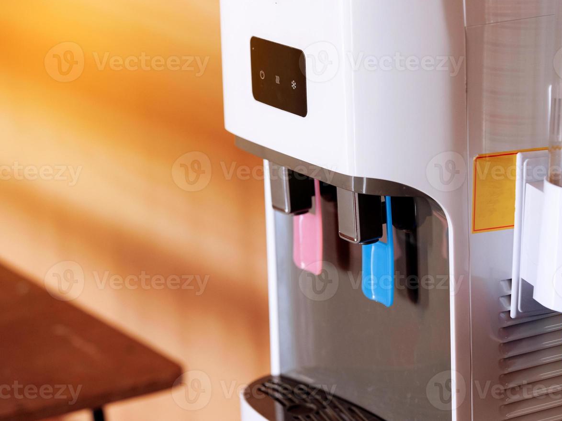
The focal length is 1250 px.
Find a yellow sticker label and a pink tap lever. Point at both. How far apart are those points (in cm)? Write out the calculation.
Yellow sticker label: at (495, 191), depth ≈ 110.0 cm
Pink tap lever: at (309, 238), depth ≈ 128.9 cm
Gap in the image plane ≈ 17.7 cm
Depth gap = 128.9 - 110.0 = 18.9 cm
Distance = sqrt(gap in the image plane^2 + depth gap^2) = sqrt(17.7^2 + 18.9^2) = 25.9 cm
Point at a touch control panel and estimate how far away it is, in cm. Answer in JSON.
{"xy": [278, 76], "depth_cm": 114.0}
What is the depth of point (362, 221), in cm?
113.6
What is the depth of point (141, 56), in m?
1.601
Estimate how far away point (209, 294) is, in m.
1.720
